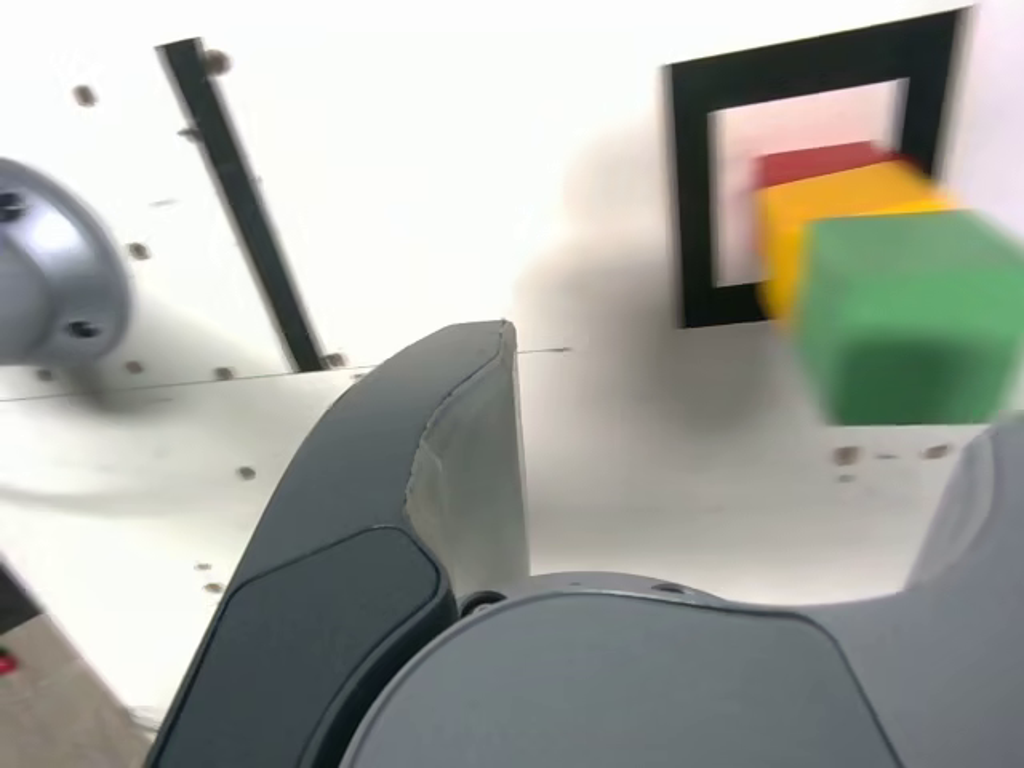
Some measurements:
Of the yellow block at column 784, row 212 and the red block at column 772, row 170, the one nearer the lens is the yellow block.
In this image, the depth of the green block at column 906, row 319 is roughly 13.3 cm.
